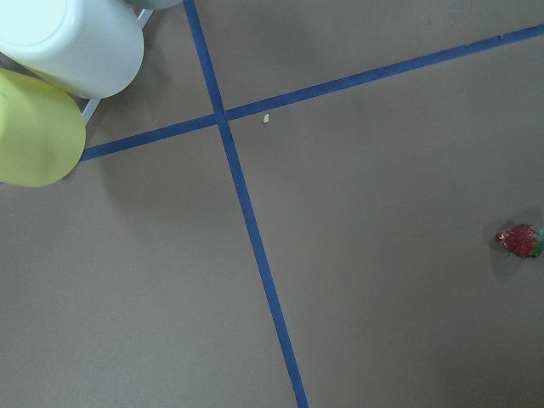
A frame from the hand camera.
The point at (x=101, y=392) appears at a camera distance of 357 millimeters.
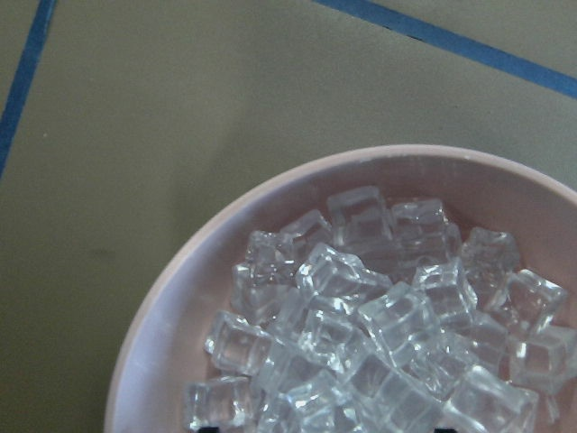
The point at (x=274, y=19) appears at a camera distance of 225 millimeters.
